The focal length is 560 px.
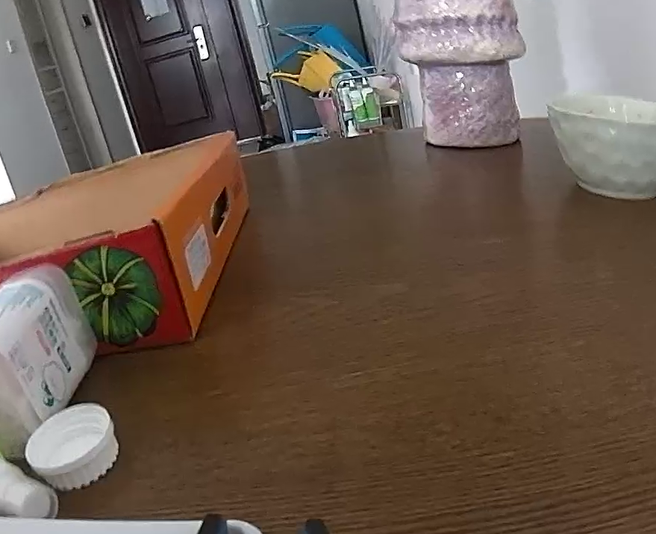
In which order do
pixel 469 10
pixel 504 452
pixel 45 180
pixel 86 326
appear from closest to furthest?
pixel 504 452 → pixel 86 326 → pixel 469 10 → pixel 45 180

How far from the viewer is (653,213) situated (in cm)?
36.0

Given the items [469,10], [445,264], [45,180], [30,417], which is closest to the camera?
[30,417]

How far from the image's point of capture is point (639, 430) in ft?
0.591

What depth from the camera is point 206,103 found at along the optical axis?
4.669 m

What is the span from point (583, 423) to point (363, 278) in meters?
0.162

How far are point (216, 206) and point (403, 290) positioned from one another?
5.53 inches

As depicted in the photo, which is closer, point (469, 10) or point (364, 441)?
point (364, 441)

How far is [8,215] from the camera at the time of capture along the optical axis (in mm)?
484

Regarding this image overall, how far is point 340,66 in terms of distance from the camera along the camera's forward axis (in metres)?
2.470

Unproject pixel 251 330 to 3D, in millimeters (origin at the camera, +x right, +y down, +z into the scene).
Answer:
(-40, 33, 290)

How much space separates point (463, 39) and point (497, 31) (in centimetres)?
3.7

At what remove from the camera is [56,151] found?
10.653ft

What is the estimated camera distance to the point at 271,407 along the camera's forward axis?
227mm

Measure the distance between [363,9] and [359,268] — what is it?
275.3 cm

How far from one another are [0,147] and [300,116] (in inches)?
64.92

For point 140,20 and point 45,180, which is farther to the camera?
point 140,20

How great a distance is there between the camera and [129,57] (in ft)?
14.543

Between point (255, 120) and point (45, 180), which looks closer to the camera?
point (45, 180)

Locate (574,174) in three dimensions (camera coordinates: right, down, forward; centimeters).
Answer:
(20.0, -8.4, 42.1)

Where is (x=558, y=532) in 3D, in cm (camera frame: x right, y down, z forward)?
(7.4, 7.7, 14.7)

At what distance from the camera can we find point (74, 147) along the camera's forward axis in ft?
11.931

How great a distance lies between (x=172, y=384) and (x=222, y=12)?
15.599 ft
